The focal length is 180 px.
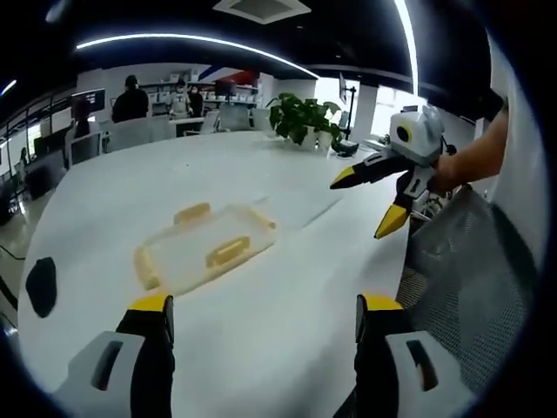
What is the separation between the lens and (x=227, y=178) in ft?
1.459

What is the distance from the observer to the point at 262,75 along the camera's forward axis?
5211 millimetres

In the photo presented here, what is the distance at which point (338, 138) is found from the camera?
835mm

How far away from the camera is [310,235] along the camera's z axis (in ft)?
0.934

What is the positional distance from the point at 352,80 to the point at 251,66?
331.9cm

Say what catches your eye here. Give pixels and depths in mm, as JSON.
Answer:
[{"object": "white table", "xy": [287, 305], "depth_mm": 175}]

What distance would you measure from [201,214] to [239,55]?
5.902m

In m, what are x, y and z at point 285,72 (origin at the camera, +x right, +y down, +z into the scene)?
(0.433, -4.980, 5.257)

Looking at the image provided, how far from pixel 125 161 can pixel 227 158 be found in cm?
43.8

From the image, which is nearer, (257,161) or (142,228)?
(142,228)

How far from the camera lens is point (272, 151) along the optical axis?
0.761 meters

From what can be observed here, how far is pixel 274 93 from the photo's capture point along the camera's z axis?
5.986m

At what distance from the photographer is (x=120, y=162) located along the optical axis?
1.753ft

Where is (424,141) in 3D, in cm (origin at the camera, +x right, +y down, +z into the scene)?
(20.5, -9.5, 17.4)

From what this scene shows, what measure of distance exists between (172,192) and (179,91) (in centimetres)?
557.0

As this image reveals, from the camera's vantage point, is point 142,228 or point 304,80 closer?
point 142,228

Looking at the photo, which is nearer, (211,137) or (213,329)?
(213,329)

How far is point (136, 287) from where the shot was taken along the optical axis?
0.153m
